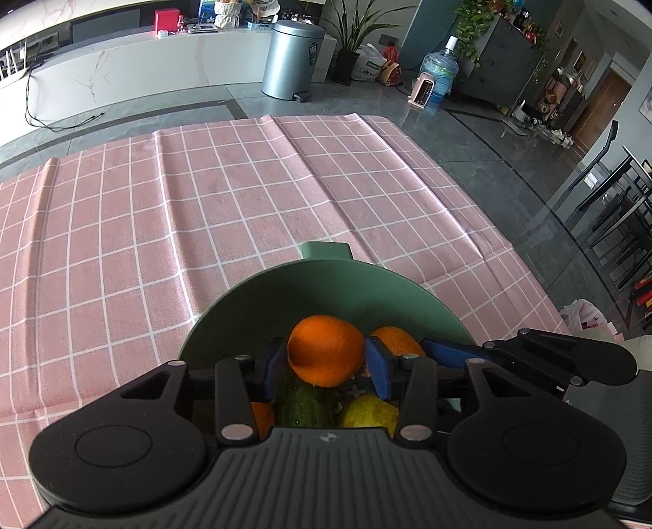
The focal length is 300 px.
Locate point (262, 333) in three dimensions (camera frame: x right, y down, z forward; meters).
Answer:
(-0.043, 0.040, 0.195)

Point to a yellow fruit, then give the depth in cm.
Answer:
[368,412], 16.7 cm

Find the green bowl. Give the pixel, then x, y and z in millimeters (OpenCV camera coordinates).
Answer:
(326, 280), at (-1, 5, 200)

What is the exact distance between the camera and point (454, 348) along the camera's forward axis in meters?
0.167

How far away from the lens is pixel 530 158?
6.829ft

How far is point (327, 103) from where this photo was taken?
1.417 metres

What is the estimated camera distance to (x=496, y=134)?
6.815 feet

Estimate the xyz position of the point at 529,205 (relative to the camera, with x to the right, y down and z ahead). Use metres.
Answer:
(1.179, -0.396, 1.462)

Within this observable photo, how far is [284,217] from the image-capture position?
1.025ft

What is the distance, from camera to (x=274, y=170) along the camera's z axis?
13.90 inches

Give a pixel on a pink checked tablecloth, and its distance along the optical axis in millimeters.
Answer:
[162, 203], 281 millimeters

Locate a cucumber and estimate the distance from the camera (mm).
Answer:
(306, 400), 168 mm

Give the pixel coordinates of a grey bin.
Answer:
(292, 56)

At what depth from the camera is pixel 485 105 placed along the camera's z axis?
264.4 centimetres

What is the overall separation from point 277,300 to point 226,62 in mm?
1542

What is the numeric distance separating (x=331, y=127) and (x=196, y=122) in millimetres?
901

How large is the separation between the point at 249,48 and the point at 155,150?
1310 mm

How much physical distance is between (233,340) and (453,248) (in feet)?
0.965

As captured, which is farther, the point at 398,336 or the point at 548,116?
the point at 548,116

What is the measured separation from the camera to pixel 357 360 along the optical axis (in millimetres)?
145

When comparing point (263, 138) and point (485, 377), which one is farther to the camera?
point (263, 138)

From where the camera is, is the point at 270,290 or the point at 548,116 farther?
the point at 548,116
